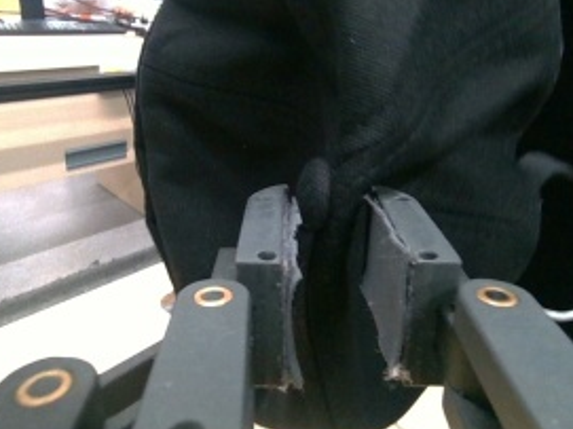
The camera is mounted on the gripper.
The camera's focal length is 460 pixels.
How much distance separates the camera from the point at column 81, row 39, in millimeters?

Maybe 1468 millimeters.

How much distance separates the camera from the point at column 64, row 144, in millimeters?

Maybe 1405 millimeters.

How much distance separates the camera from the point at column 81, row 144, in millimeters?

Maybe 1444 millimeters.

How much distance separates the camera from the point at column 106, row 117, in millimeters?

Maybe 1459 millimeters.

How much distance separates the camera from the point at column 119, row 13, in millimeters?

Maybe 1797 millimeters.

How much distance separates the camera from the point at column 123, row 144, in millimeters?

Maybe 1547 millimeters.

